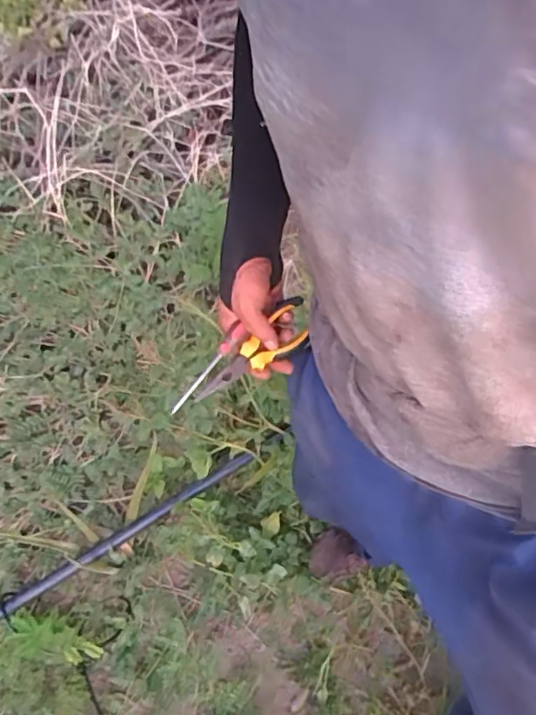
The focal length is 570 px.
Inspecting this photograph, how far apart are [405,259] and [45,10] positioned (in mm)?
1986

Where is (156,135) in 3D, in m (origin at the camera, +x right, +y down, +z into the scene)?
(-0.322, -0.649, 1.711)

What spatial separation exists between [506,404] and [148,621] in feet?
3.54

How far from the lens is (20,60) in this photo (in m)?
1.61

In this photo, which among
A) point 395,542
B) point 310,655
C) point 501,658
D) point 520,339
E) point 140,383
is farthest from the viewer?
point 140,383

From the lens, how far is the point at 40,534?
125.4 cm

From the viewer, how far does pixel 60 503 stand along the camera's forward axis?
1.29 meters

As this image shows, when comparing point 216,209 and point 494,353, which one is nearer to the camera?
point 494,353

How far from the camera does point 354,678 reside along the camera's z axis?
1138mm

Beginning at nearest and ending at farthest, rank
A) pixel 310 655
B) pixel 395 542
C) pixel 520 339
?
pixel 520 339, pixel 395 542, pixel 310 655

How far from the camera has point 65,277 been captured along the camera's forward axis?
1.55 metres

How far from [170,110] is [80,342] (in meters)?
0.75

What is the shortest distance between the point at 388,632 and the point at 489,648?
0.76 meters

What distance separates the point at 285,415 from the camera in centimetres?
118.9

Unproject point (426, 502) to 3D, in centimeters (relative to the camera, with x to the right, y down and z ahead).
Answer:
(15.7, 14.4, 55.7)

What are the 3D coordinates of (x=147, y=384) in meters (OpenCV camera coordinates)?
(-0.304, 0.070, 1.470)

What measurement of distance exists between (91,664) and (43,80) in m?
1.47

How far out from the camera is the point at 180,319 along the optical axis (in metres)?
1.52

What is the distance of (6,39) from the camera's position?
1614 millimetres

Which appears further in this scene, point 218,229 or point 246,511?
point 218,229

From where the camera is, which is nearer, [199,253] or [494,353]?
[494,353]

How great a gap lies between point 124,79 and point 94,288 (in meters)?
0.63

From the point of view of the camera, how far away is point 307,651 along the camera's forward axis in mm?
1161
